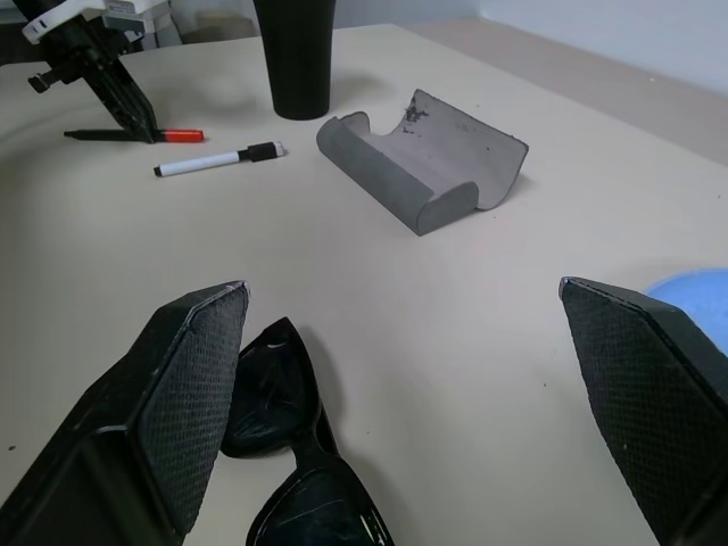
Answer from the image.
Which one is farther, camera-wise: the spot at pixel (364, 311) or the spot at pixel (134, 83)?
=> spot at pixel (134, 83)
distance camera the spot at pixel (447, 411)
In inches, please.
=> 8.2
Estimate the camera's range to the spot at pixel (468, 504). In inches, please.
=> 7.0
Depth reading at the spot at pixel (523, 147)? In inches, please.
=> 12.8
